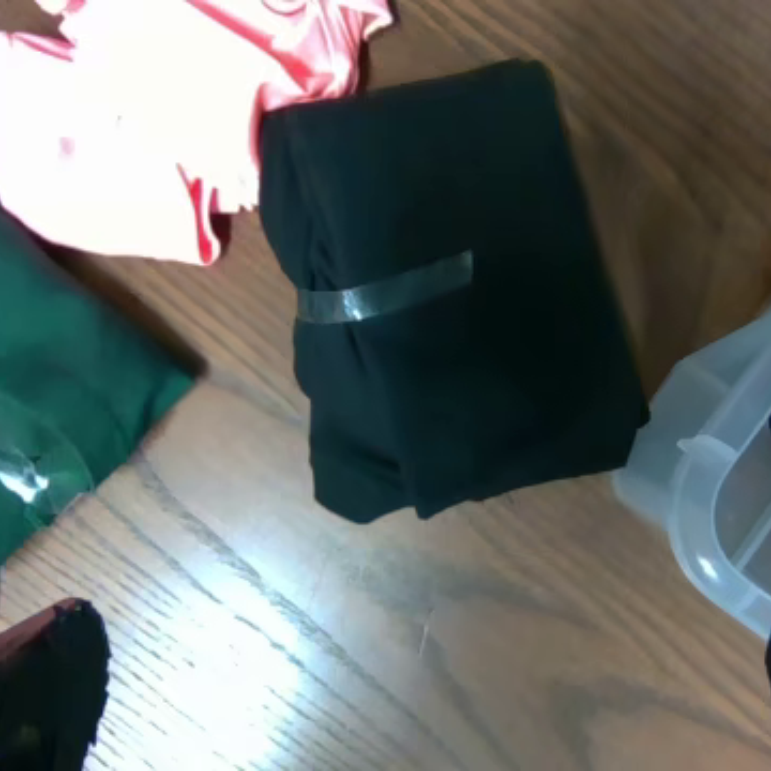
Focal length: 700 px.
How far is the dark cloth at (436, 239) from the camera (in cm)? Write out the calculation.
Real span: about 16.5 cm
Endpoints: (404, 86), (489, 494)
Apparent span = sqrt((489 - 404)^2 + (494 - 86)^2) = 417 px
Distance from the camera = focal length * real span / apparent span = 700 * 16.5 / 417 = 27.7 cm
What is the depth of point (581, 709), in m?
0.308
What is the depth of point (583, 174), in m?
0.321
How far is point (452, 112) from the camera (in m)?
0.278
